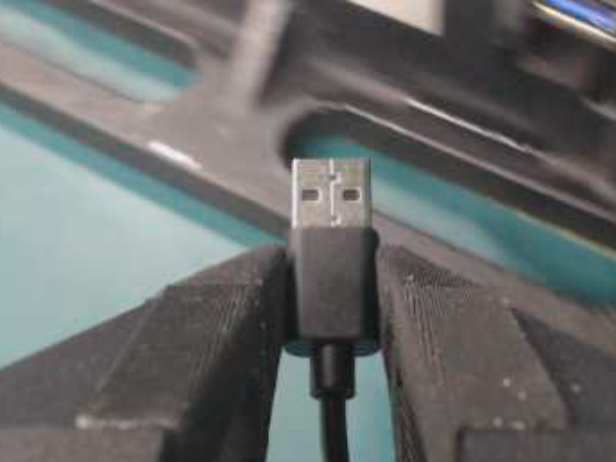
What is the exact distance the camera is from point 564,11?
0.551 ft

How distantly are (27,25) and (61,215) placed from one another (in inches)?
1.92

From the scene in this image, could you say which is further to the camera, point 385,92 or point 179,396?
point 385,92

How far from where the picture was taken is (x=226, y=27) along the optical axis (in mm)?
216

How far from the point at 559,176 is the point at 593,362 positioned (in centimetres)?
9.0

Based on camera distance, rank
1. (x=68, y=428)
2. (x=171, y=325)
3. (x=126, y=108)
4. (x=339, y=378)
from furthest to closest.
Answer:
(x=126, y=108)
(x=339, y=378)
(x=171, y=325)
(x=68, y=428)

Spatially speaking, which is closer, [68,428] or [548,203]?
[68,428]

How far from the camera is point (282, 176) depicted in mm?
193

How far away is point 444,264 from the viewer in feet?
0.60

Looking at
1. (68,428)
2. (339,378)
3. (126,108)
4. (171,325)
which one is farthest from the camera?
(126,108)

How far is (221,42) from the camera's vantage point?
0.22m

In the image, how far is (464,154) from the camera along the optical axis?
193 mm

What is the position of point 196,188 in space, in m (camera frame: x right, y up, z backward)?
(-0.019, 0.007, -0.198)

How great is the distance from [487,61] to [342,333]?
0.174ft

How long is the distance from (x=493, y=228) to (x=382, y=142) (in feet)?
0.08

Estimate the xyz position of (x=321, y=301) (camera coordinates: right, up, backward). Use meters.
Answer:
(0.002, -0.010, -0.162)

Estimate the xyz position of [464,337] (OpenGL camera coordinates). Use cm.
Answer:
(1.5, -1.0, -11.0)

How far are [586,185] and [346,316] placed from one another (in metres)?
0.05

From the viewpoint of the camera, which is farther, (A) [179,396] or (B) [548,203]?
(B) [548,203]

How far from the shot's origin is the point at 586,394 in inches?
3.73

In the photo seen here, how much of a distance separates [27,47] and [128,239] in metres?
0.05

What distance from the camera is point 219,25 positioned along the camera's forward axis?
0.711 feet

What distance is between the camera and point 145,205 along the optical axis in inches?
7.95
